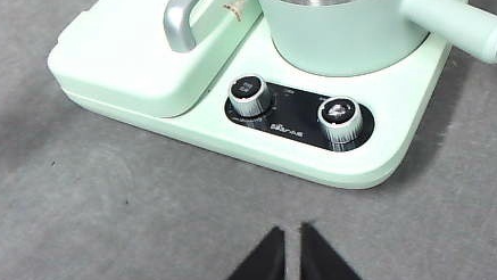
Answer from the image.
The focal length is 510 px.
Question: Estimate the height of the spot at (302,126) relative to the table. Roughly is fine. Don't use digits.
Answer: Five centimetres

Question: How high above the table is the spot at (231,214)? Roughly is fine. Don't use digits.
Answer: Zero centimetres

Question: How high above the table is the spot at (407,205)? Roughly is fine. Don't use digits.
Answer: Zero centimetres

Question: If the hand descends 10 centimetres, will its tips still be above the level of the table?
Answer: Yep

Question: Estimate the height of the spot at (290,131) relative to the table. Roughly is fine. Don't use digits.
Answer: Five centimetres

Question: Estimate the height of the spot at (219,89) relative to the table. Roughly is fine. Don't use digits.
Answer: Five centimetres

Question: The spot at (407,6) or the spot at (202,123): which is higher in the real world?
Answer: The spot at (407,6)

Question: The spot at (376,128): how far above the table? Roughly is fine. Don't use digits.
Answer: Five centimetres

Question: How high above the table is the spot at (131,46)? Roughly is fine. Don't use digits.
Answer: Nine centimetres

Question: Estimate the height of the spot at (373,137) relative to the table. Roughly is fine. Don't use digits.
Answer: Five centimetres

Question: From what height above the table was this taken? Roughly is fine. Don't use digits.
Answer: Thirty-seven centimetres

